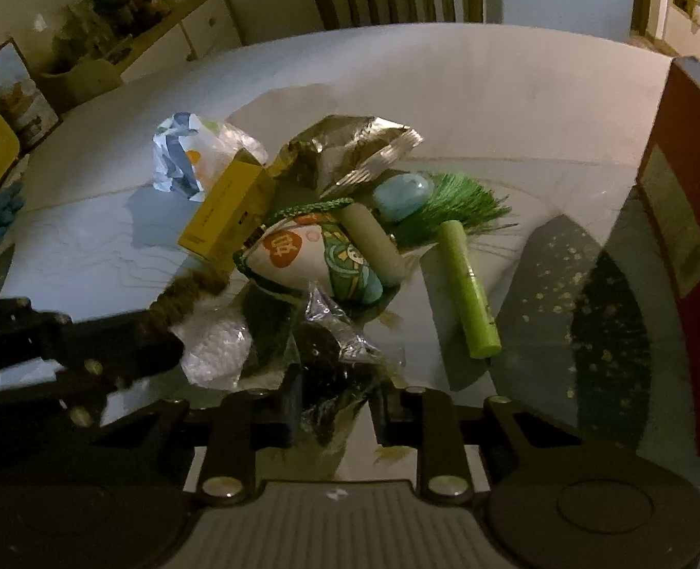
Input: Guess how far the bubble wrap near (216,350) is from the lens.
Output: 18 centimeters
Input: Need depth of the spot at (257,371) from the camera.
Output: 20 centimeters
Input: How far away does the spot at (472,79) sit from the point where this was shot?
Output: 32 centimeters
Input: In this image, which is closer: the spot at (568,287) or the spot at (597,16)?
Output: the spot at (568,287)
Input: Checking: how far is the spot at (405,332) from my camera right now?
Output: 20 centimeters
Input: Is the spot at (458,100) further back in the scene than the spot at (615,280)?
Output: yes
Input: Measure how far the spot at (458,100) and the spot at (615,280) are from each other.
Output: 20 centimeters
